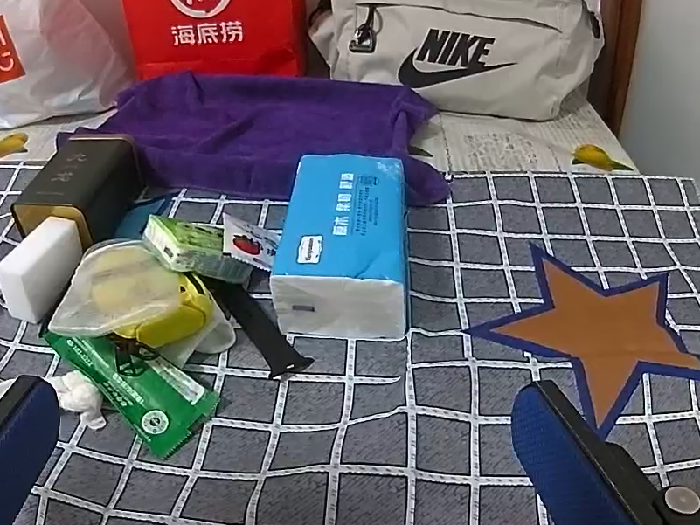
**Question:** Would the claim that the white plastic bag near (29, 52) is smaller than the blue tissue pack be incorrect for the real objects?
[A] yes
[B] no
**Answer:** A

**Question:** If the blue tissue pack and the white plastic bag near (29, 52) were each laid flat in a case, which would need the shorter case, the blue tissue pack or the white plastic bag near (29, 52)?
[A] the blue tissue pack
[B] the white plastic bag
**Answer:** A

